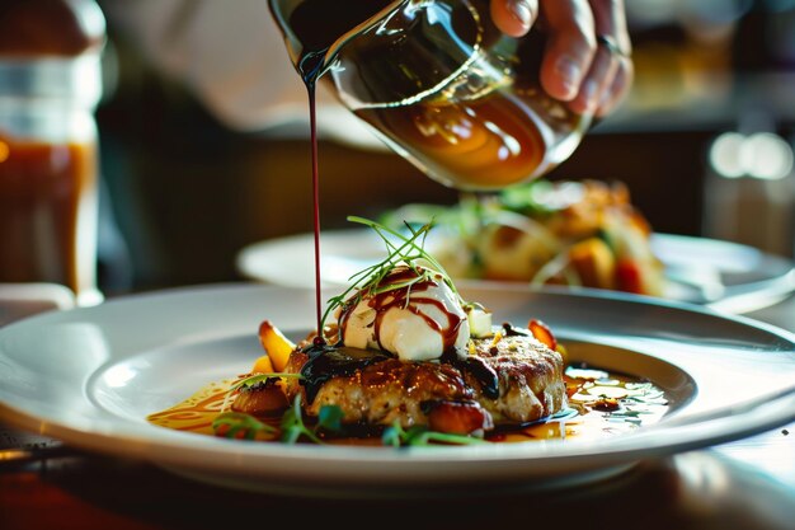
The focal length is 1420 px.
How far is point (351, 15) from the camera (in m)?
0.45
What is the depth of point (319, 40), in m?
0.46
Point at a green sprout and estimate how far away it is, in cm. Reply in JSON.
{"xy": [387, 265], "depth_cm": 51.7}
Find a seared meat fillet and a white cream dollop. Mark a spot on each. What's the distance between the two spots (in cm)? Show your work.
Seared meat fillet: pixel (446, 381), depth ≈ 43.6 cm
White cream dollop: pixel (409, 322), depth ≈ 45.1 cm
Offset in the image plane ≈ 2.1 cm
Depth offset = 45.1 - 43.6 = 1.5 cm
Distance = √(offset in the image plane² + depth offset²) = √(2.1² + 1.5²) = 2.6 cm
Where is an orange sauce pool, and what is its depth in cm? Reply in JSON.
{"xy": [581, 420], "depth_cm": 45.6}
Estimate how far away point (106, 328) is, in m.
0.54
